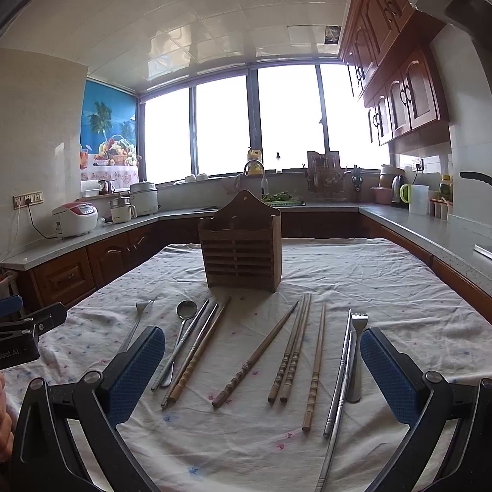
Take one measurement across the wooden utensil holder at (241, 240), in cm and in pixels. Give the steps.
True span ~ 19.2 cm
Opposite edges: (240, 191), (240, 287)
Apparent span = 287 - 191 = 96 px
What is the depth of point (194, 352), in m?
0.27
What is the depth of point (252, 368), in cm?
24.0
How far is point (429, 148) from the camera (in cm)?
114.6
